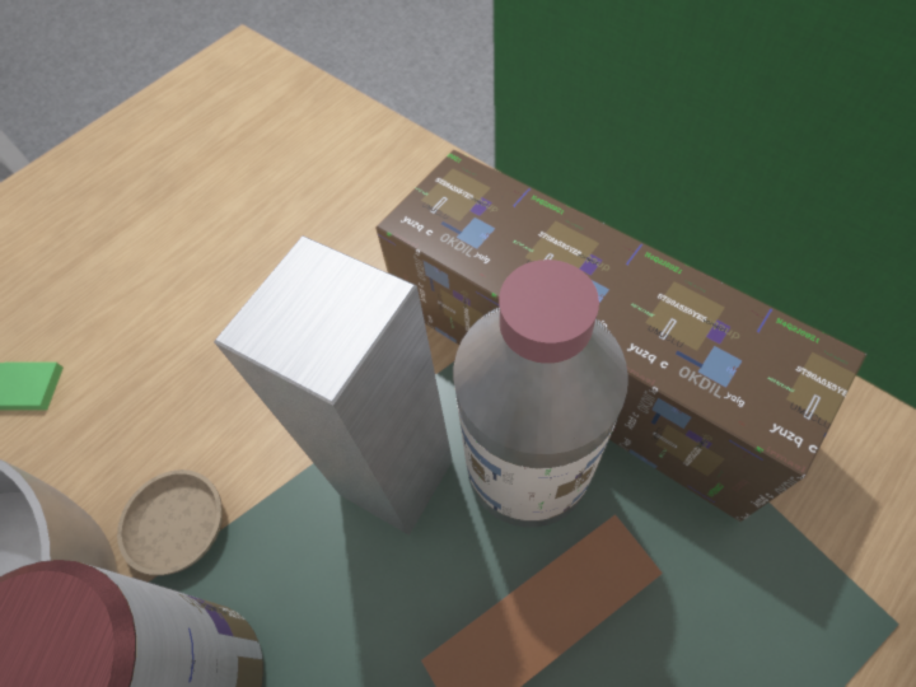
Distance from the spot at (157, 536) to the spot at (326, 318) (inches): 8.1 inches
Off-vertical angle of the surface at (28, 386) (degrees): 90 deg
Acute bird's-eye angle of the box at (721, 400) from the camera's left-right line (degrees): 37 deg
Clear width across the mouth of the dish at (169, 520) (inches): 1.9 inches
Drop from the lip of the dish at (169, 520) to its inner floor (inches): 0.3 inches
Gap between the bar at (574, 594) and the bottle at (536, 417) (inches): 0.6 inches
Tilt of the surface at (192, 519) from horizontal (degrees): 0 deg
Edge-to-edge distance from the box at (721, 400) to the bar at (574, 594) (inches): 1.5 inches
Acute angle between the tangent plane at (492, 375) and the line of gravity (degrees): 31 deg
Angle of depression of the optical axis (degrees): 60 deg
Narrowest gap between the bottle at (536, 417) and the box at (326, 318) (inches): 0.3 inches
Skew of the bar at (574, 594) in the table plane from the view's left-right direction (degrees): 34 deg
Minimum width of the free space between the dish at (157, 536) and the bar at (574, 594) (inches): 4.7 inches
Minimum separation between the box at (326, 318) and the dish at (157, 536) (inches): 2.3 inches
